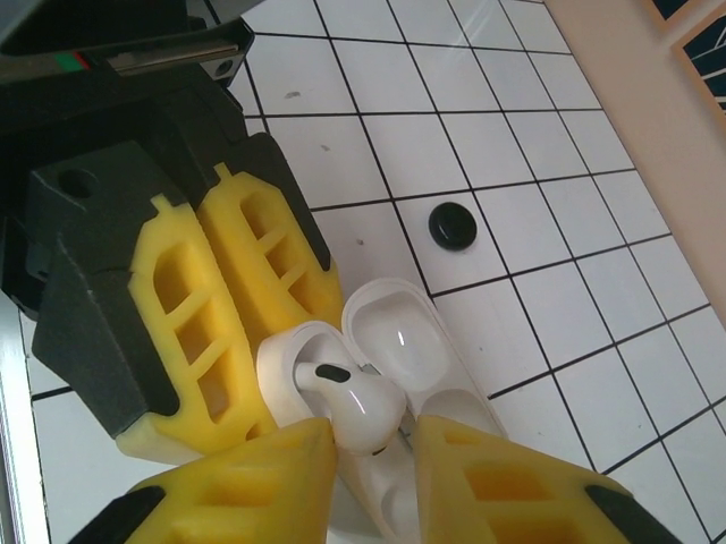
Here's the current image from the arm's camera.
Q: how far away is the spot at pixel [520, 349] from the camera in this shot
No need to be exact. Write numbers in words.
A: Forty-two centimetres.
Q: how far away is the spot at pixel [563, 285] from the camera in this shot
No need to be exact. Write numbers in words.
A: Forty-seven centimetres.
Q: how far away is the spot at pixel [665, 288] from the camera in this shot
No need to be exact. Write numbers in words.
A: Fifty-four centimetres.
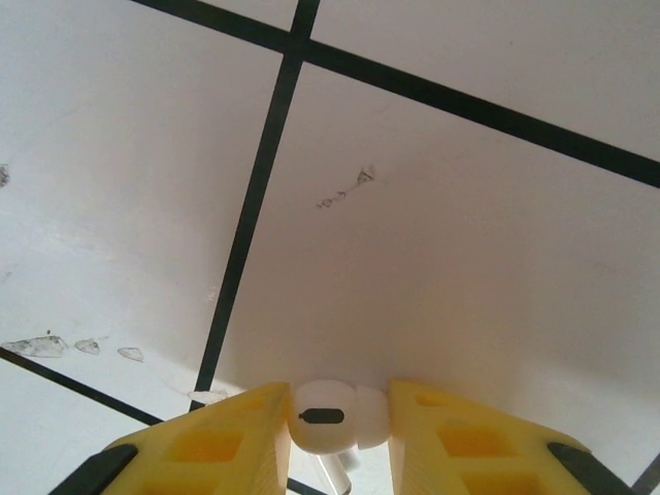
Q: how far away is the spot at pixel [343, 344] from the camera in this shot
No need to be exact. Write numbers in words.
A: Nine centimetres.
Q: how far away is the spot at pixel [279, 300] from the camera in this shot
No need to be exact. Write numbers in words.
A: Nine centimetres.
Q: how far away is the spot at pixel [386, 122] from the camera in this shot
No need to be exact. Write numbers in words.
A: Eight centimetres.
